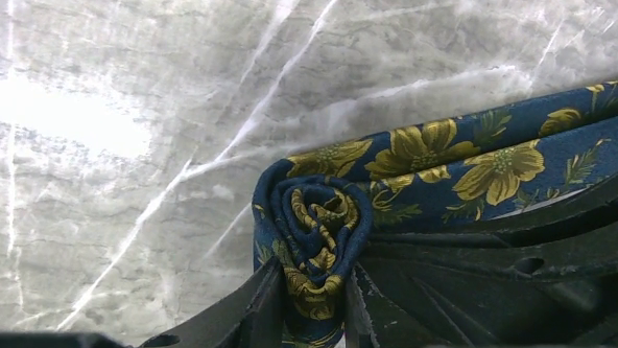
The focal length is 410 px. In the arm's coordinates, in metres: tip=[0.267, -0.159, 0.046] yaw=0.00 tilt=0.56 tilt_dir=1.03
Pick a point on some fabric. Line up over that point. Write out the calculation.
Fabric: at (430, 176)
Going straight down, the gripper lands at: (316, 266)
Error right in the picture ~ 0.056 m
Error up in the picture ~ 0.023 m
Picture right, in the arm's axes = (cos(yaw), sin(yaw)) = (cos(0.00), sin(0.00)) = (1.000, 0.000)
Picture up, in the arm's axes = (-sin(yaw), cos(yaw)) = (0.000, 1.000)
Move = error right * picture right + error up * picture up = 0.056 * (1.000, 0.000) + 0.023 * (0.000, 1.000) = (0.056, 0.023) m
Goal = tip + move = (0.267, -0.159) + (0.056, 0.023) = (0.323, -0.136) m
Length of the move = sqrt(0.056**2 + 0.023**2) = 0.061 m
Lined up to begin with (within 0.02 m)? 0.061 >= 0.02, so no
